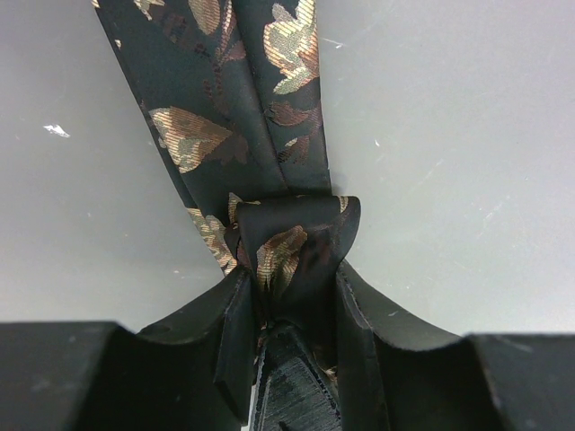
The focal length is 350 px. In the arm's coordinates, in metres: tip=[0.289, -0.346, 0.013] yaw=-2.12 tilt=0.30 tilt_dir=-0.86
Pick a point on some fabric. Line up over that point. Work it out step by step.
Fabric: at (222, 72)
Where the gripper would land: (294, 261)
Offset right in the image ≈ -0.019 m
Offset up in the image ≈ 0.080 m
Image right, in the arm's axes = (cos(yaw), sin(yaw)) = (cos(-2.12), sin(-2.12)) = (-0.522, -0.853)
Image up, in the arm's axes = (-sin(yaw), cos(yaw)) = (0.853, -0.522)
Move = offset right · image right + offset up · image up = -0.019 · (-0.522, -0.853) + 0.080 · (0.853, -0.522) = (0.078, -0.026) m
New position = tip + move = (0.289, -0.346) + (0.078, -0.026) = (0.367, -0.372) m
Length of the move = √(0.078² + (-0.026)²) = 0.082 m
Lined up before moving (within 0.02 m)? 0.082 ≥ 0.02, so no
